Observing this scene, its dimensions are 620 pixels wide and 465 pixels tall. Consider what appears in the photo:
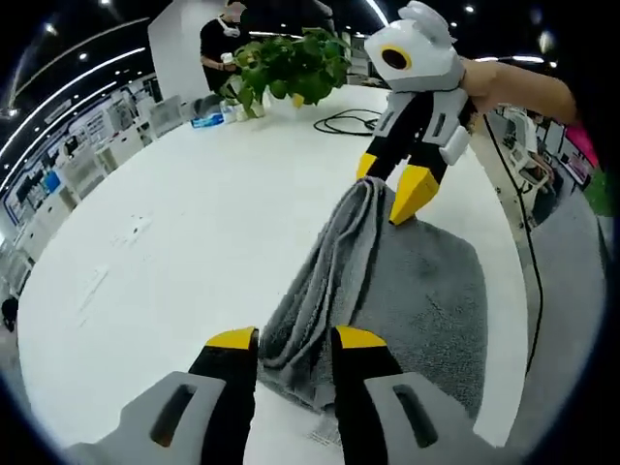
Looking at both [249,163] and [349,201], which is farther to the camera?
[249,163]

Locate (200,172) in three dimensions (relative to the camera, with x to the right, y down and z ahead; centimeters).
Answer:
(-21.3, -12.9, 36.9)

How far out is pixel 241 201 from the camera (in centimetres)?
29.1

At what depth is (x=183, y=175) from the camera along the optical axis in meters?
0.372

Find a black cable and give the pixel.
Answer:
(344, 121)

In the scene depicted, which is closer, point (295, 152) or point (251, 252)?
point (251, 252)

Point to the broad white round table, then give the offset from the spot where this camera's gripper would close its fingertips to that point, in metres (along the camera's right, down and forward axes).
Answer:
[184, 212], offset (-0.187, -0.087, 0.162)

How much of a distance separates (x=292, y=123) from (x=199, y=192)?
1.173 feet

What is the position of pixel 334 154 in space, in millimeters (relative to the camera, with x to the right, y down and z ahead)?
(59, -157, 373)

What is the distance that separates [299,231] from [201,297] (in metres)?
0.134

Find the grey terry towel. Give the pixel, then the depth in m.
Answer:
(407, 291), 0.141 m

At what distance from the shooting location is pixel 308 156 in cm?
37.3

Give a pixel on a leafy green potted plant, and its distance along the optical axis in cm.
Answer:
(291, 63), 38.5 cm

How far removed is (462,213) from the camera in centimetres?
24.9

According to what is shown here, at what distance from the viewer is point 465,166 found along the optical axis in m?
0.357

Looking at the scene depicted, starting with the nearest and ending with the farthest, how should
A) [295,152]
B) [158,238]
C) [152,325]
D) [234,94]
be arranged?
[152,325]
[158,238]
[295,152]
[234,94]

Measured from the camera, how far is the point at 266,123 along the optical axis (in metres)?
0.553

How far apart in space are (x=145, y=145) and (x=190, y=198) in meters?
2.419

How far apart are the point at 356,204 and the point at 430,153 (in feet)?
0.245

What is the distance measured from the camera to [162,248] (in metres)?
0.238

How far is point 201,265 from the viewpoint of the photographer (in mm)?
215
